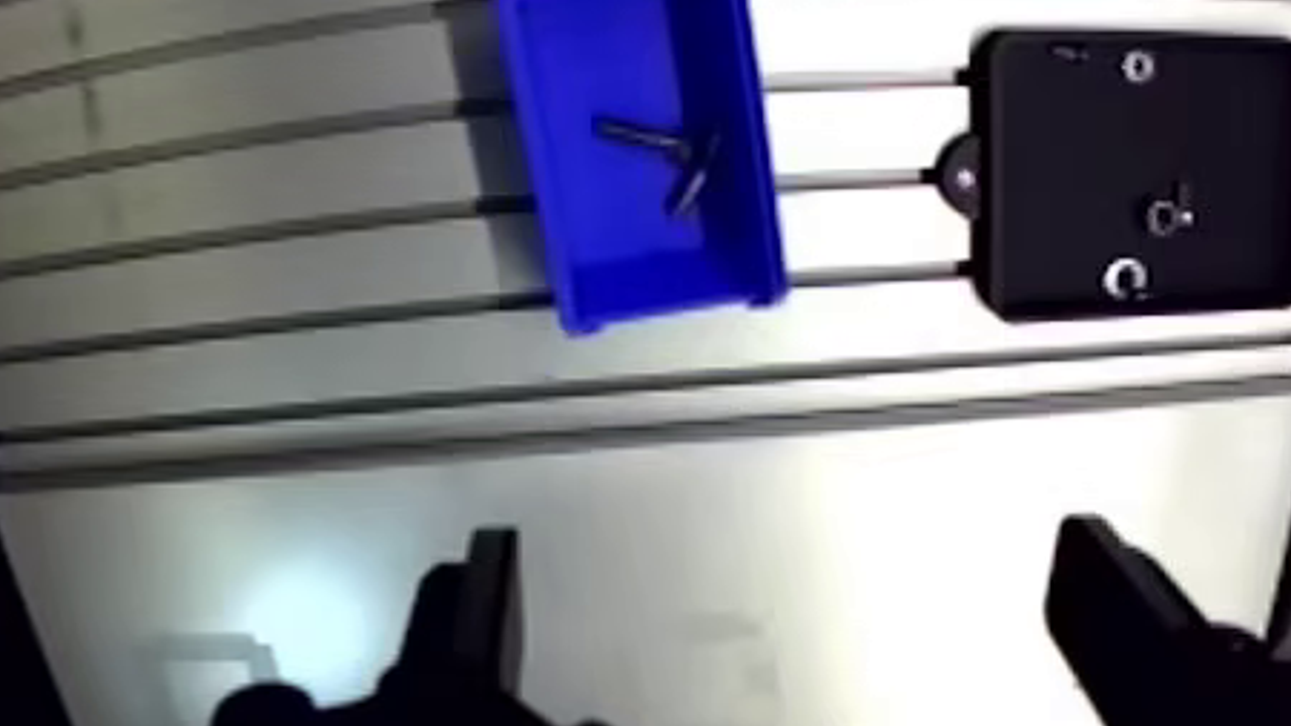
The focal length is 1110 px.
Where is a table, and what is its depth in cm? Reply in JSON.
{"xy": [190, 216], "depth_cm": 53.8}
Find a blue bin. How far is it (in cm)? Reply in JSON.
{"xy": [606, 245], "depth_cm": 53.8}
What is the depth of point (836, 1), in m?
0.490
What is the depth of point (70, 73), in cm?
51.1
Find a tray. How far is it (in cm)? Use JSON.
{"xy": [1054, 156], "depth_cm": 51.2}
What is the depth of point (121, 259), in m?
0.550
